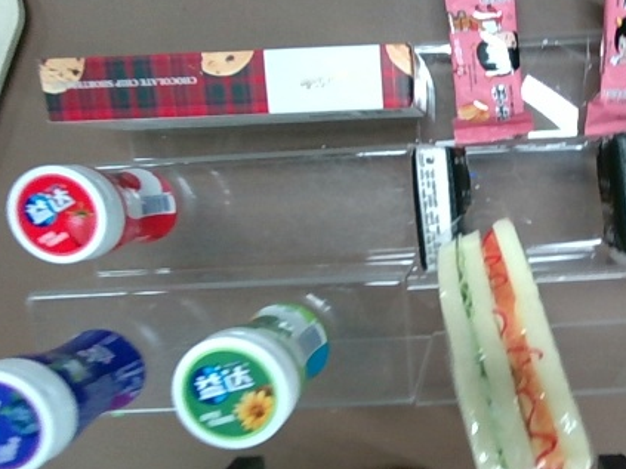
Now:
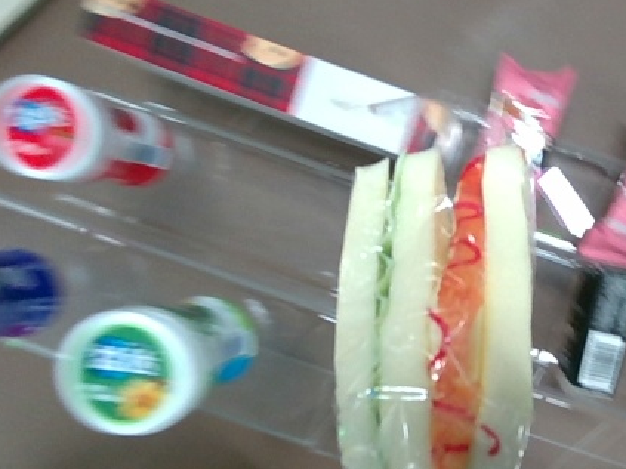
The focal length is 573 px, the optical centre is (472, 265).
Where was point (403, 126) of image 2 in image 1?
[379, 82]
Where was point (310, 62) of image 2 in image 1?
[264, 56]
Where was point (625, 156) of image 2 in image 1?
[593, 24]
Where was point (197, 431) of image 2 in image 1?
[308, 431]
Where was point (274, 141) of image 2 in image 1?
[262, 146]
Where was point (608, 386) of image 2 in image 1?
out of view
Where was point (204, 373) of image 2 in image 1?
[296, 369]
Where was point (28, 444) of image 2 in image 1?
out of view
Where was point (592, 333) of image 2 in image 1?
out of view
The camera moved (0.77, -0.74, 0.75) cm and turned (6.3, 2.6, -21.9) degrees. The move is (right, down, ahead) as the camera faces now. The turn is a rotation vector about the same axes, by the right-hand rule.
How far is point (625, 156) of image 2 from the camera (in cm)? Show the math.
Match in image 1: (593, 24)
Lens distortion: small
Corrected for the turn = (593, 24) rotated by (-6.3, -2.6, 21.9) degrees = (629, 150)
Parallax in y = 150 - 156 = -6 px, too small to triangulate
Depth by eye ≈ 47.3 cm
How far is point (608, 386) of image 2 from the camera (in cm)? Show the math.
Match in image 1: out of view, so can't triangulate
Depth by eye ≈ 33.9 cm
